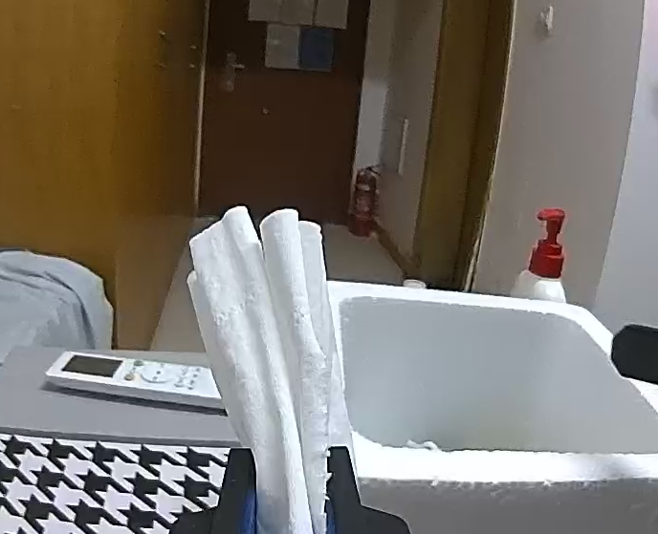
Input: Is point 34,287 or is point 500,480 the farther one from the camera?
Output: point 34,287
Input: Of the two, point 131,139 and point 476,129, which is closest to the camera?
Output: That's point 131,139.
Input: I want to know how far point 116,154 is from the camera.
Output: Close to 1.36 m.
